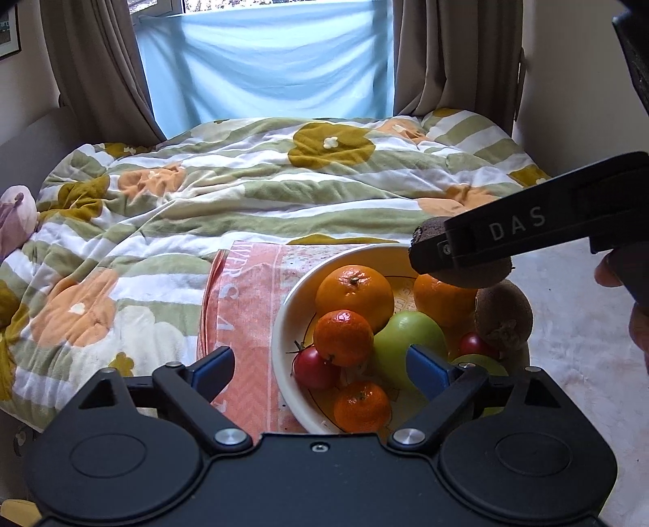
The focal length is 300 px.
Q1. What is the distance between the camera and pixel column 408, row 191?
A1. ~28.3 inches

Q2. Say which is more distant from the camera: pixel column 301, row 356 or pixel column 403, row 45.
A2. Pixel column 403, row 45

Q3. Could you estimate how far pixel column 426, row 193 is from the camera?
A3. ~28.4 inches

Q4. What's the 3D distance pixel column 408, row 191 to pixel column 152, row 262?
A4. ~25.3 inches

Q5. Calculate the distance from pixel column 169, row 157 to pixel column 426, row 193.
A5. ~35.8 inches

